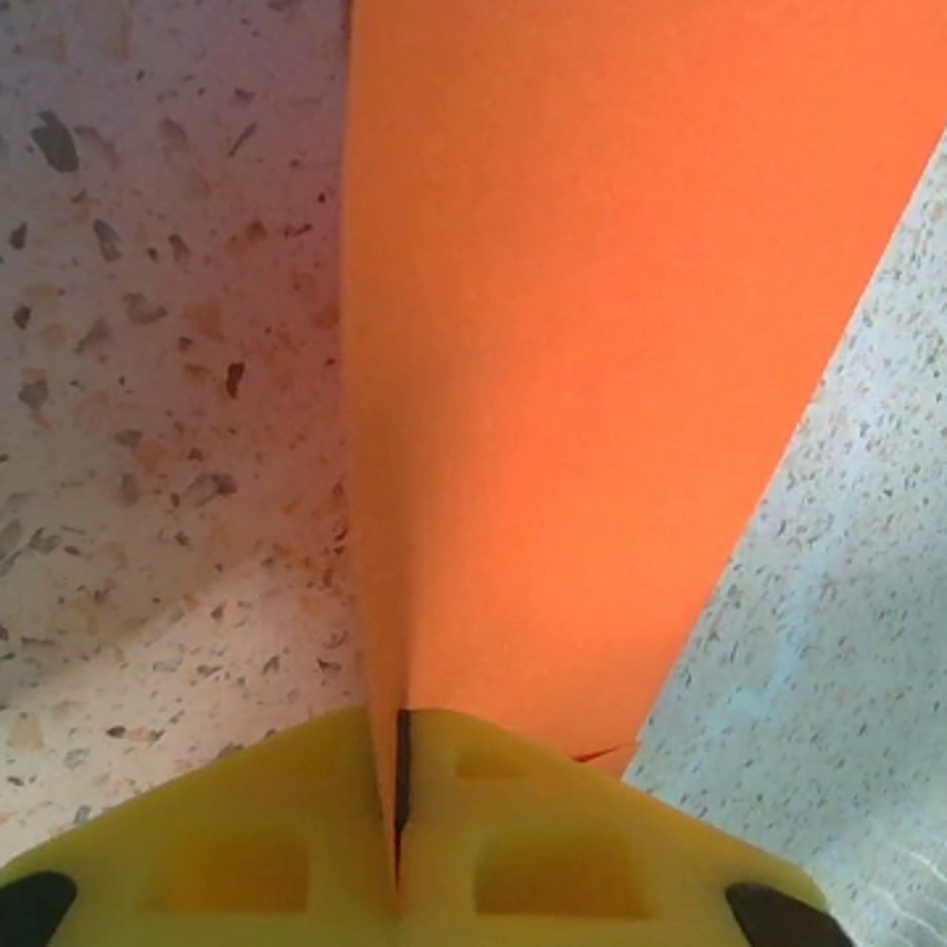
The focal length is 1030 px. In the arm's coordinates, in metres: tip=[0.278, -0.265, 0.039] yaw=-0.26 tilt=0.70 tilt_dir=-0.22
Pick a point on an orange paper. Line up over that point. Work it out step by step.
Orange paper: pixel (658, 85)
Where the gripper would land: (230, 609)
Error right in the image ≈ 0.058 m
Error up in the image ≈ 0.051 m
Image right, in the arm's axes = (cos(yaw), sin(yaw)) = (cos(-0.26), sin(-0.26)) = (0.966, -0.257)
Image up, in the arm's axes = (-sin(yaw), cos(yaw)) = (0.257, 0.966)
Move = error right · image right + error up · image up = 0.058 · (0.966, -0.257) + 0.051 · (0.257, 0.966) = (0.069, 0.034) m
Target = tip + move = (0.278, -0.265) + (0.069, 0.034) = (0.347, -0.231) m
Length of the move = √(0.069² + 0.034²) = 0.077 m
Lined up to begin with (within 0.02 m)? 0.077 ≥ 0.02, so no
